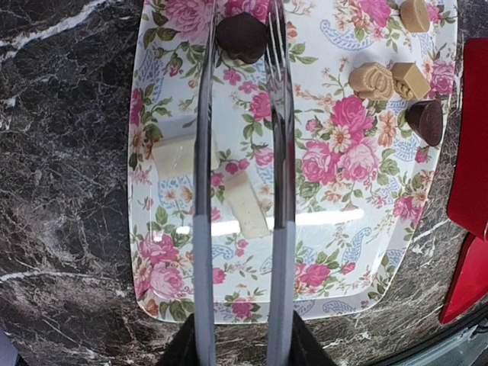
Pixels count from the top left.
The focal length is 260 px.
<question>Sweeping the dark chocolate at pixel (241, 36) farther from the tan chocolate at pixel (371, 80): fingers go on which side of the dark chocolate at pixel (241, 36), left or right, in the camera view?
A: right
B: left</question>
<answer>A</answer>
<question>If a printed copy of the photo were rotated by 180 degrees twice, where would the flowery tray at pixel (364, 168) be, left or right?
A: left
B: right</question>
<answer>B</answer>
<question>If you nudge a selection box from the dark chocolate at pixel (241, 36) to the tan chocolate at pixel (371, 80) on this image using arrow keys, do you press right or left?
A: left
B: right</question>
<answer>B</answer>
